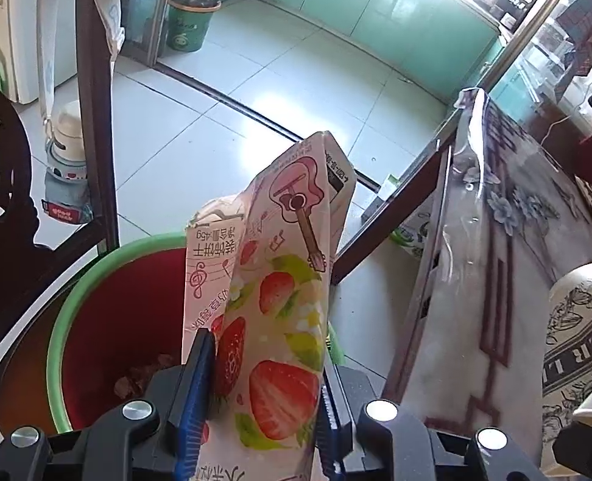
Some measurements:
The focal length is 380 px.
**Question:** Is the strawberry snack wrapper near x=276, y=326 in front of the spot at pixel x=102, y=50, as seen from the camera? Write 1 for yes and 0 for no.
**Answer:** 1

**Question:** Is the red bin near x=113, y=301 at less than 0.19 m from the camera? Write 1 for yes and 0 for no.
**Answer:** 0

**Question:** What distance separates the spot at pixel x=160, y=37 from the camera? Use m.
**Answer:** 1.411 m.

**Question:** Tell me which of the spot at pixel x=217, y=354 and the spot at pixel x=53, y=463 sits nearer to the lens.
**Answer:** The spot at pixel x=53, y=463.

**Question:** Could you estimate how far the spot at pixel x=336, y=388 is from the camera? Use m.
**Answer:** 0.087 m.

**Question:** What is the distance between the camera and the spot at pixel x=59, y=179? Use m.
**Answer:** 0.431 m.

